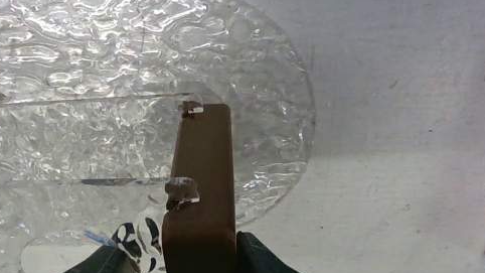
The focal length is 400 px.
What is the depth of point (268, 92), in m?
0.165
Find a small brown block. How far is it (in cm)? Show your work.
Location: (199, 235)
Opposite edges: (162, 231), (234, 231)
Size in the image = 234 - 162 = 72 px
Real size ≈ 1.9 cm
Distance from the camera = focal length * real size / size in the image = 400 * 1.9 / 72 = 10.6 cm
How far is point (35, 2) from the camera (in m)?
0.151
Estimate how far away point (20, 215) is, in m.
0.129
